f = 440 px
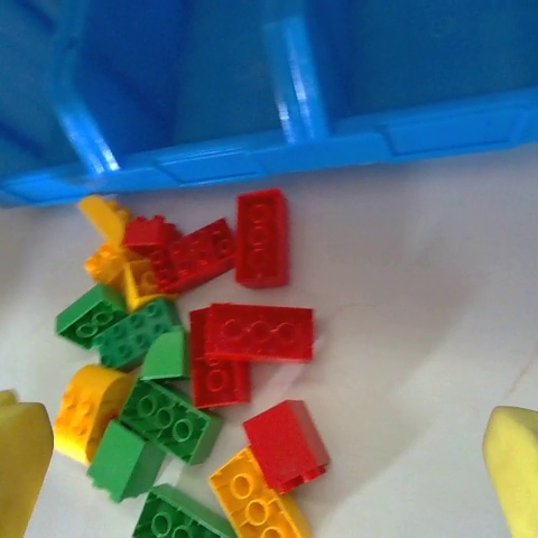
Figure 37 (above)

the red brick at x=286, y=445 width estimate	0.039 m
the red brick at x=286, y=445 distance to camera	0.242 m
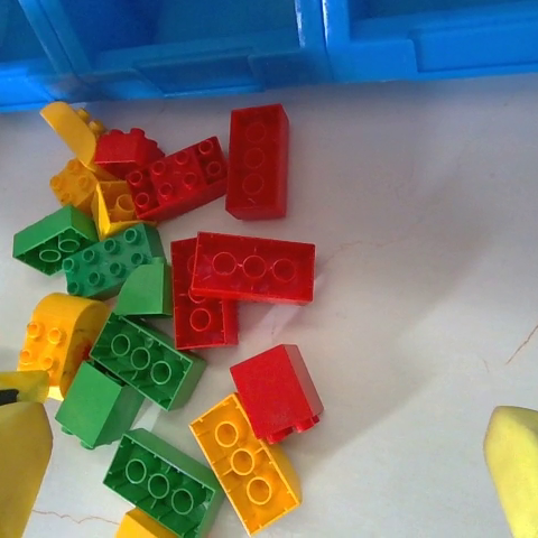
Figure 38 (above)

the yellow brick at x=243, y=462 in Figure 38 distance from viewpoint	0.230 m
